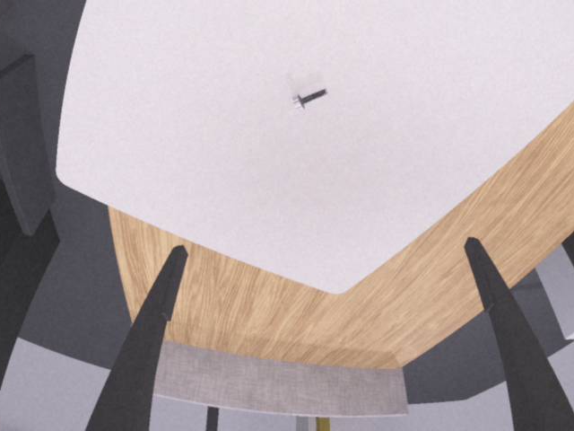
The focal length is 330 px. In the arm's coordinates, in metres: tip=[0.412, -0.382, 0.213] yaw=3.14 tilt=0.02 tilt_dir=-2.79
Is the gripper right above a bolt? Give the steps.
Bolt: pixel (307, 99)
Spot straight below the gripper: (317, 84)
Error right in the image ~ -0.007 m
Error up in the image ~ -0.008 m
Image right, in the arm's axes = (cos(yaw), sin(yaw)) = (cos(3.14), sin(3.14)) = (-1.000, 0.002)
Image up, in the arm's axes = (-sin(yaw), cos(yaw)) = (-0.002, -1.000)
Move = error right * image right + error up * image up = -0.007 * (-1.000, 0.002) + (-0.008) * (-0.002, -1.000) = (0.007, 0.008) m
New position = tip + move = (0.412, -0.382) + (0.007, 0.008) = (0.419, -0.374) m
Length of the move = sqrt(0.007**2 + 0.008**2) = 0.011 m
Lined up (within 0.02 m)? 0.011 < 0.02, so yes
